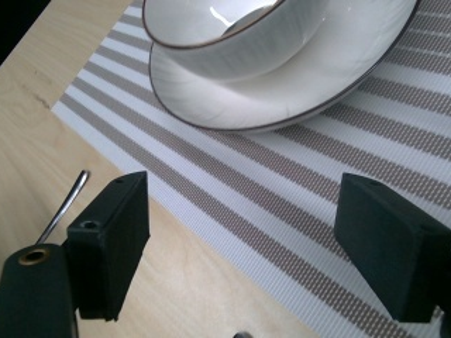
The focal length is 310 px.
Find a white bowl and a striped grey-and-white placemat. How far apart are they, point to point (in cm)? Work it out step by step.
White bowl: at (230, 38), depth ≈ 14.2 cm
Striped grey-and-white placemat: at (415, 133), depth ≈ 15.9 cm
Gap across the image ≈ 10.6 cm
Depth gap = 15.9 - 14.2 = 1.7 cm
Total distance = √(gap across the image² + depth gap²) = √(10.6² + 1.7²) = 10.7 cm
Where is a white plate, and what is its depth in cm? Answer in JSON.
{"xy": [261, 103], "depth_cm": 20.2}
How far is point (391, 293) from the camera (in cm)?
7.4
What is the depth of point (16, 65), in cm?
43.9
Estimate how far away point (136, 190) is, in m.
0.087
